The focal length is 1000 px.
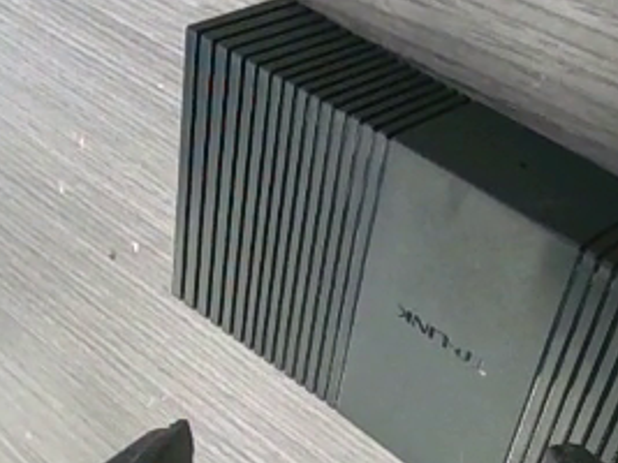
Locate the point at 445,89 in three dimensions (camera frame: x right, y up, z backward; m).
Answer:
(0.026, 0.026, -0.187)

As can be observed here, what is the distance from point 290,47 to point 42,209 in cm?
15.1

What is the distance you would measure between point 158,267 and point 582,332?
0.155 m

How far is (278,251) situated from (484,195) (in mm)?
53

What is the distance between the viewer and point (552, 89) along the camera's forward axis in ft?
0.573

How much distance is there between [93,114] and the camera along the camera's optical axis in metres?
0.279

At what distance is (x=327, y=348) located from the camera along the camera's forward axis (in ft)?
0.653

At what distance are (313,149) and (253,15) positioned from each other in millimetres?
36

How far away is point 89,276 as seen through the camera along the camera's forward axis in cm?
31.3

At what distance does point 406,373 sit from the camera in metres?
0.185

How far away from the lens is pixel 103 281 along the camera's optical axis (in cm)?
30.7

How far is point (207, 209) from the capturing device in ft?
0.690

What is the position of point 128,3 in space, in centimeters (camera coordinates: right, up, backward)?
(-4.3, 5.4, -25.2)

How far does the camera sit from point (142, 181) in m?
0.274

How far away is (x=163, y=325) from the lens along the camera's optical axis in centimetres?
29.3

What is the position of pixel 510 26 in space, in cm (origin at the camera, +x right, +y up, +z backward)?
(3.5, 3.5, -17.7)
